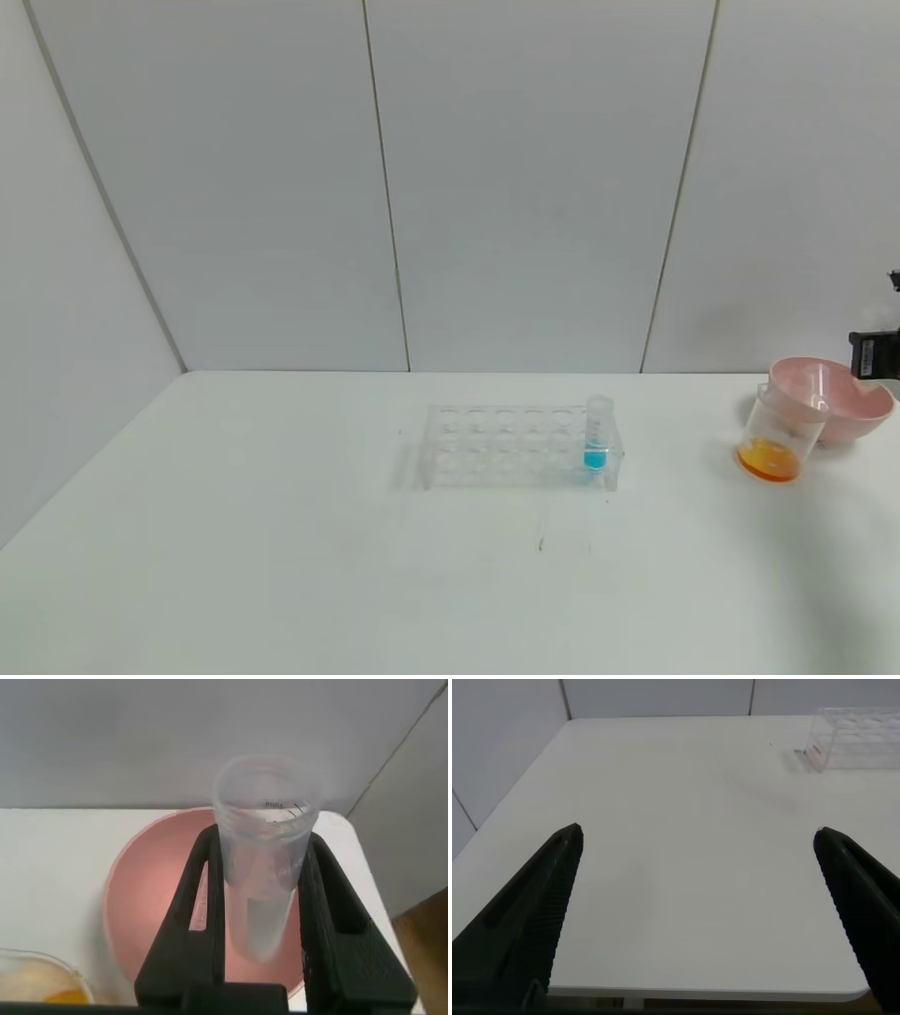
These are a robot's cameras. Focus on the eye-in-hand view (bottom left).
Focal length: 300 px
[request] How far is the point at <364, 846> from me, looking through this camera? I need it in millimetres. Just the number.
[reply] 432
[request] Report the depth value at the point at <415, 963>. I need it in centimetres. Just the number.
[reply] 98.3
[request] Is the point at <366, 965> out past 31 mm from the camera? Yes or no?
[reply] Yes.
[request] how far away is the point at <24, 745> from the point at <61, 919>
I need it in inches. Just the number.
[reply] 5.6
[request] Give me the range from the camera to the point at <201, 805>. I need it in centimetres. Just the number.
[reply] 32.7
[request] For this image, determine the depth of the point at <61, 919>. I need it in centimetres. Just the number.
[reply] 25.0
